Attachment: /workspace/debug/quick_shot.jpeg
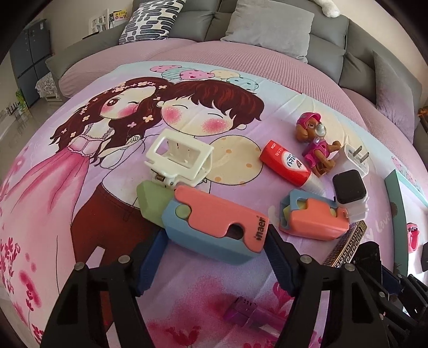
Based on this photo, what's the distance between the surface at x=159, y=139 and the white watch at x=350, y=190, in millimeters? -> About 177 mm
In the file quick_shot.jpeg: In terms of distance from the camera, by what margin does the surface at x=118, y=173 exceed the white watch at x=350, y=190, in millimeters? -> About 30 mm
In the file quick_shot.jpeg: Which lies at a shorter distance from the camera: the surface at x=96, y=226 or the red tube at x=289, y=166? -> The surface at x=96, y=226
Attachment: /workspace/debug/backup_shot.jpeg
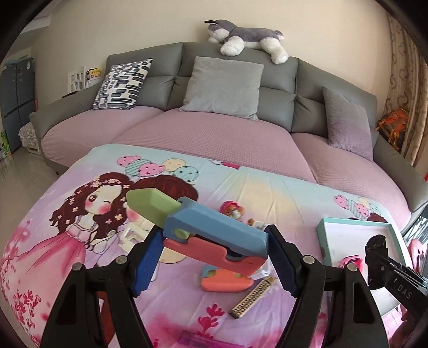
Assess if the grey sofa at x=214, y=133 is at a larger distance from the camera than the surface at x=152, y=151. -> Yes
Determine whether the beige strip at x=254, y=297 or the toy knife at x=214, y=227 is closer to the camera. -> The toy knife
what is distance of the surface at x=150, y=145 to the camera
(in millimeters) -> About 498 mm
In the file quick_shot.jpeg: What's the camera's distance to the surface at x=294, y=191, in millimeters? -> About 124 mm
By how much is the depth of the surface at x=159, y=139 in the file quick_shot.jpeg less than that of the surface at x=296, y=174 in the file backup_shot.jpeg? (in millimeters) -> 333 mm
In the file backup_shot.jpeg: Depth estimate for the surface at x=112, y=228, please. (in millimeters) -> About 242 mm
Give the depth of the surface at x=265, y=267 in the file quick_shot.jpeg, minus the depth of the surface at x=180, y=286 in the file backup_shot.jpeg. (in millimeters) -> -83 mm
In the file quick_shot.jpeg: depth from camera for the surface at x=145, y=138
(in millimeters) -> About 165 mm
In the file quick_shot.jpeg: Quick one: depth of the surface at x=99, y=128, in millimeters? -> About 168 mm
